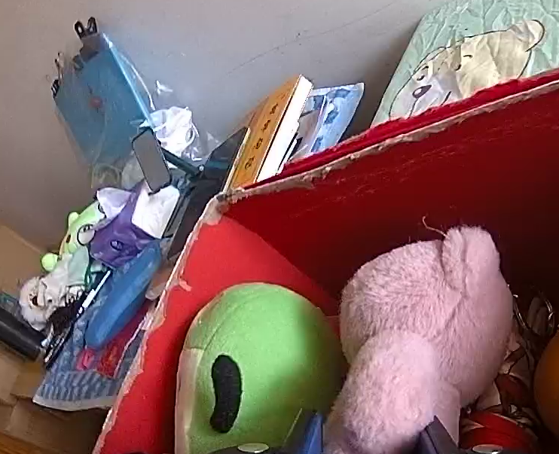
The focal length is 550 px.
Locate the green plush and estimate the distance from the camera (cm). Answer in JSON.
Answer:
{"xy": [260, 362], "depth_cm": 20.5}

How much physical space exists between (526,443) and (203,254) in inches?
6.79

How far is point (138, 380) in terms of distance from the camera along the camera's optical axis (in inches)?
9.47

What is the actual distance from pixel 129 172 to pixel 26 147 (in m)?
0.54

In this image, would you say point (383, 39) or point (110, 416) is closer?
point (110, 416)

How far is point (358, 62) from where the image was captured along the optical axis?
2.331 ft

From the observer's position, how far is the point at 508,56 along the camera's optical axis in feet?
1.40

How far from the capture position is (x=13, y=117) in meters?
1.15

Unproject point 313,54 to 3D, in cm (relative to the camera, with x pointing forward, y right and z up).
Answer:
(73.1, 4.0, 23.2)

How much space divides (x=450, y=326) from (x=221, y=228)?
152mm

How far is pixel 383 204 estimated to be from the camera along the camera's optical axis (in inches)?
9.26

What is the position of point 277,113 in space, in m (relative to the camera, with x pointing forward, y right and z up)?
(0.605, -0.004, 0.124)

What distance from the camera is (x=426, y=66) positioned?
0.51 metres

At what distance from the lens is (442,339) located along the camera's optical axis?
159mm

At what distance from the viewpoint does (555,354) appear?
180mm

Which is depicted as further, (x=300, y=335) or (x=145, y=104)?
(x=145, y=104)

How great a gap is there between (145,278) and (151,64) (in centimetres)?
37.4

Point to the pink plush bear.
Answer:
[425,324]

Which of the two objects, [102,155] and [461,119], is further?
[102,155]
